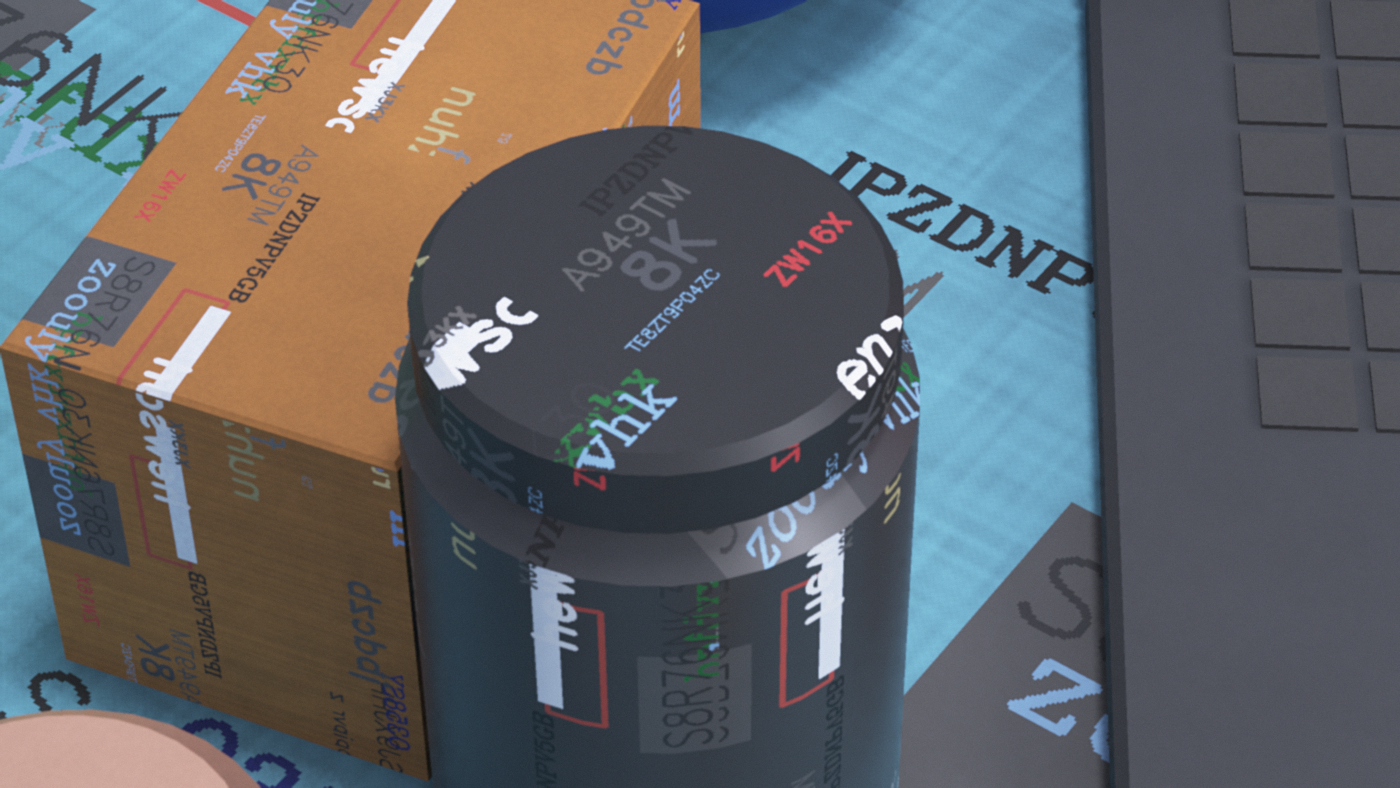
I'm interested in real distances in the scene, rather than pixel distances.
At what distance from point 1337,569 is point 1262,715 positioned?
0.03 meters

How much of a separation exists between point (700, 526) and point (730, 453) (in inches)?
0.48

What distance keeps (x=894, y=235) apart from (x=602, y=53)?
96 mm

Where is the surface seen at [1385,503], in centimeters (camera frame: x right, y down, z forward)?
(11.2, 1.8, 57.3)

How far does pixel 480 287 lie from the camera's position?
1.512 feet

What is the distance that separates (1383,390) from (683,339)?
0.587 feet

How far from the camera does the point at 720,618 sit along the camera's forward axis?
45.7 centimetres

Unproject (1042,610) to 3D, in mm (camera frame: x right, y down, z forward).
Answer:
(56, 35, 573)

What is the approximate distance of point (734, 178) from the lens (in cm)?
47.5

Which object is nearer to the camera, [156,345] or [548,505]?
[548,505]

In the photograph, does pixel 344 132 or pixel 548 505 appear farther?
pixel 344 132

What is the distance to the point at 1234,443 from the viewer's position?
58.2 centimetres

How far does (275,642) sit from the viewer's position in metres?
0.54

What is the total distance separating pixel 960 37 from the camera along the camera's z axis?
0.67 m

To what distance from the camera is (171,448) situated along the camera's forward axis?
51.4 cm

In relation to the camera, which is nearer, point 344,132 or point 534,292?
point 534,292

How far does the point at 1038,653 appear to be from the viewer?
0.57m

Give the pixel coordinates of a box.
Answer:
[289,345]
